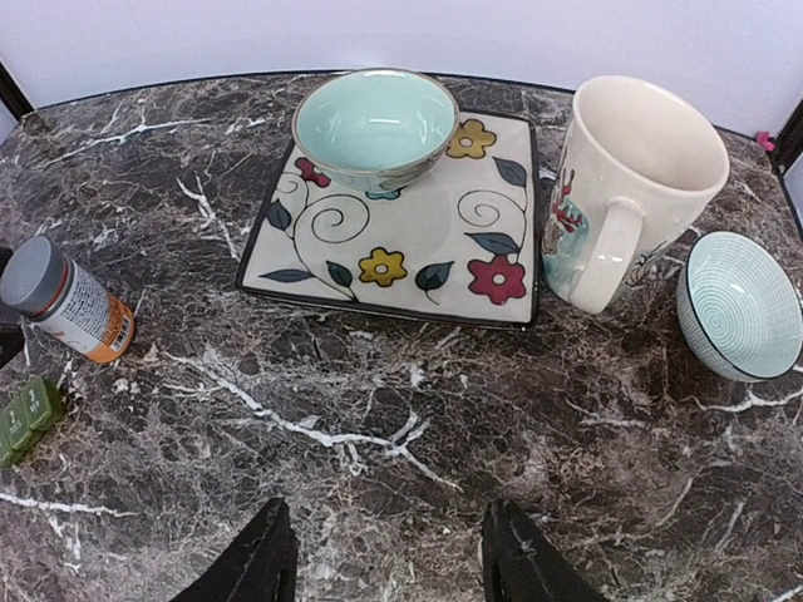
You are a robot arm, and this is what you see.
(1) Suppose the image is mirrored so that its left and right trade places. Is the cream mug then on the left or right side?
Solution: left
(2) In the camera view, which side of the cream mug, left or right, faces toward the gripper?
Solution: left
